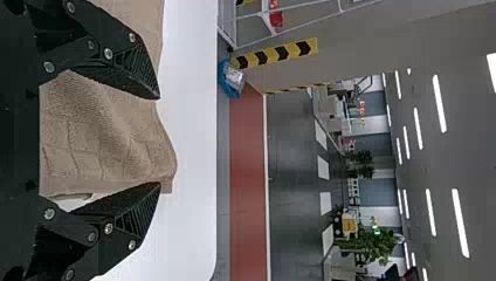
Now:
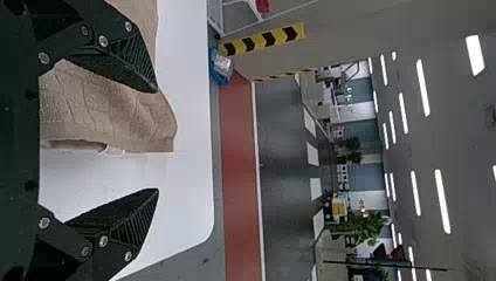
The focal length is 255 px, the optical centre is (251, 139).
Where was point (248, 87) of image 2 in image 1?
[260, 100]
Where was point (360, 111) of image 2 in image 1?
[373, 125]
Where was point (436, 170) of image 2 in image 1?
[453, 189]
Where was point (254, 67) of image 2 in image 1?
[266, 80]
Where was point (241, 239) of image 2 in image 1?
[247, 256]
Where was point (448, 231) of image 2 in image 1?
[467, 255]
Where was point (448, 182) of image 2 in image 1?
[467, 203]
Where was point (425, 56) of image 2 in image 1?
[442, 73]
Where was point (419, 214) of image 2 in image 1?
[434, 235]
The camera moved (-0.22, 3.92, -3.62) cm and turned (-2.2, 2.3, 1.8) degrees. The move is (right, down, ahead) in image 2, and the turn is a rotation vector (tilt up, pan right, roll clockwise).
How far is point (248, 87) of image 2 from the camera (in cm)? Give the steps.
In image 1: (260, 100)
Lens distortion: small
Corrected for the turn = (260, 100) rotated by (2.2, -2.3, -1.8) degrees = (248, 90)
Parallax in y = 90 − 87 = 3 px, too small to triangulate
Estimated depth ≈ 308.1 cm
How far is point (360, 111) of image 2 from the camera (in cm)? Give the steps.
In image 1: (373, 125)
Lens distortion: small
Corrected for the turn = (373, 125) rotated by (2.2, -2.3, -1.8) degrees = (360, 112)
Parallax in y = 112 − 111 = 1 px, too small to triangulate
Estimated depth ≈ 1335.4 cm
